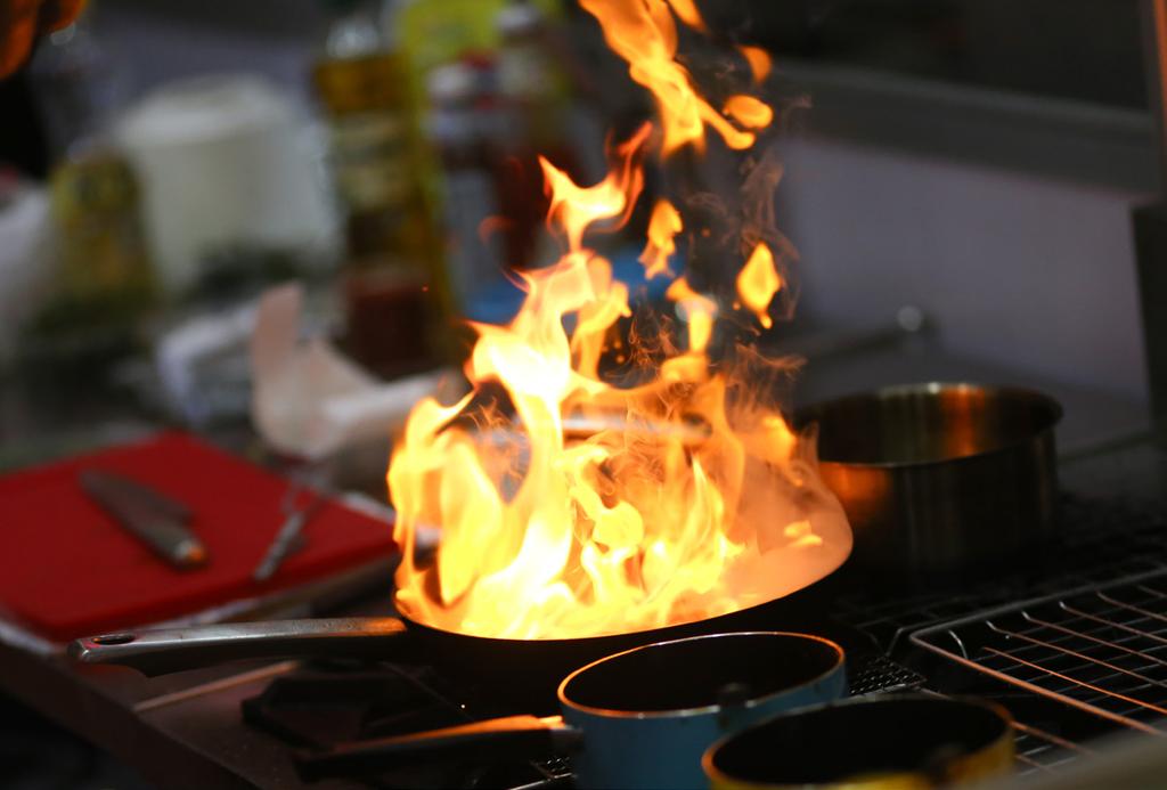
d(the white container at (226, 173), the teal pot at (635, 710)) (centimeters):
153
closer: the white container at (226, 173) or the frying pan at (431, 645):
frying pan
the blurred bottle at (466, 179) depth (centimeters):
247
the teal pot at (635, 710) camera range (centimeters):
143
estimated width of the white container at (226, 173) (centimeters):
25
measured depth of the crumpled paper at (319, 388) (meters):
2.23
